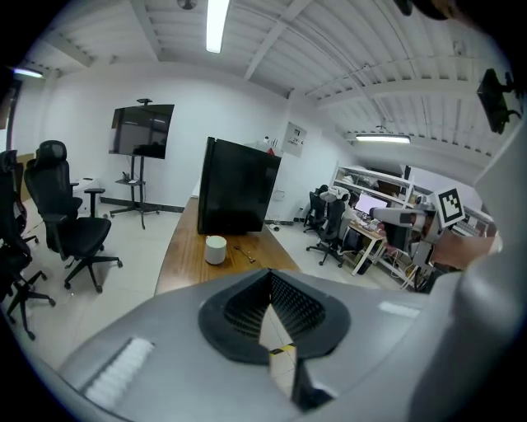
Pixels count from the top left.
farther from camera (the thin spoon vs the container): The thin spoon.
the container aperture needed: 0.079 m.
